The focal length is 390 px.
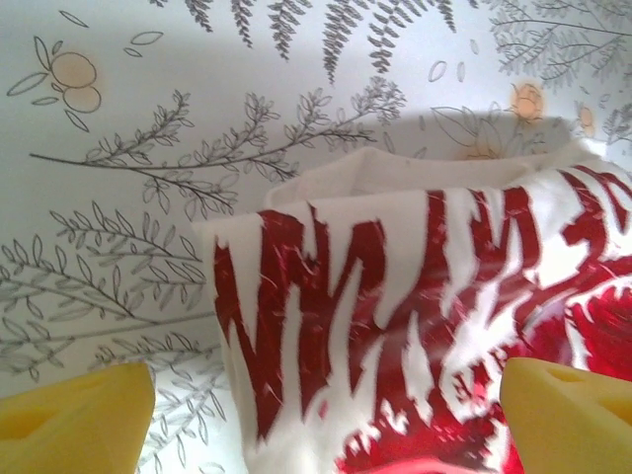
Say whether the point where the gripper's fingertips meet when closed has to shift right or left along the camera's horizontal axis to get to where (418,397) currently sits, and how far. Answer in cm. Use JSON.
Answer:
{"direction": "right", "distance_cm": 2.6}

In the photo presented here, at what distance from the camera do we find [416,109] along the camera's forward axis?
5.94 inches

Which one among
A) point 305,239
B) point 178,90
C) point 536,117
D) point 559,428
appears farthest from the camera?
point 536,117

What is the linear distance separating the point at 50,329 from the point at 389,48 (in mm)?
144

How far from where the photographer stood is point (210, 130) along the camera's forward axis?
0.117 m

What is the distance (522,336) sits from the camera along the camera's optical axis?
0.124 m

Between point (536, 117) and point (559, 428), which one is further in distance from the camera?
point (536, 117)

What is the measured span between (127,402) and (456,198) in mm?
94

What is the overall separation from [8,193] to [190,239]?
4.5 centimetres

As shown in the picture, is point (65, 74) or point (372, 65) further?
point (372, 65)

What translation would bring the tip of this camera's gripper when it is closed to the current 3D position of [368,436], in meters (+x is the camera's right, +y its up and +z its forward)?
(0.011, -0.019, 0.009)

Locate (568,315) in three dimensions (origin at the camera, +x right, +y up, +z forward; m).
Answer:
(0.087, -0.027, 0.133)

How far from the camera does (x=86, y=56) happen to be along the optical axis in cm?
10.3

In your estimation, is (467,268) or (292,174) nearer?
(467,268)

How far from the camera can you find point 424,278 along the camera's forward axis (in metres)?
0.100

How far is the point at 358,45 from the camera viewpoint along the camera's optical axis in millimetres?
141

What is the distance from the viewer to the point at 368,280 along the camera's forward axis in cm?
9.6

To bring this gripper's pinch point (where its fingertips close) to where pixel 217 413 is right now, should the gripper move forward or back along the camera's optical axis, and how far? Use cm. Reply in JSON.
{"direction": "forward", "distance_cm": 2.0}

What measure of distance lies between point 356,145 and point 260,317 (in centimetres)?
7.7

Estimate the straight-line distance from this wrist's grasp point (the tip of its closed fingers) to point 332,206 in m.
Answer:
0.042

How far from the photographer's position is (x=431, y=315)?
4.17 inches

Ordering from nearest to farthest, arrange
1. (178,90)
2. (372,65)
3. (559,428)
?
(559,428) < (178,90) < (372,65)

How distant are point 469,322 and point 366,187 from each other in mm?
57

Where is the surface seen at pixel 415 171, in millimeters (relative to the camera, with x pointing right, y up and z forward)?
(37, 26, 149)

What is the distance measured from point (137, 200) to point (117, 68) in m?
0.037

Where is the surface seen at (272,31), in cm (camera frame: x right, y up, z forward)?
(-1.6, 6.8, 12.7)

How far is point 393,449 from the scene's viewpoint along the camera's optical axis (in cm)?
10.6
